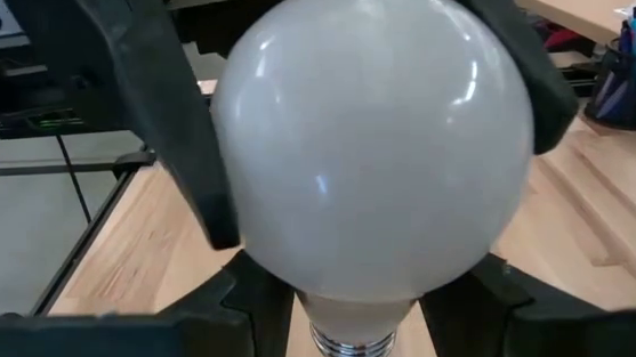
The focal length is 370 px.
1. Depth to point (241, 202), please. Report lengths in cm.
About 6.1 cm from the camera.
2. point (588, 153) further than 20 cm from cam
Yes
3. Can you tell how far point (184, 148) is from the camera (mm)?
The depth is 62 mm.
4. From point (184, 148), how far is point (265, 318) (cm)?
It's about 3.3 cm.
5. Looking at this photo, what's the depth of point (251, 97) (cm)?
Maybe 5.7 cm.
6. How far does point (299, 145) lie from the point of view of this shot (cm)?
Depth: 5.3 cm.
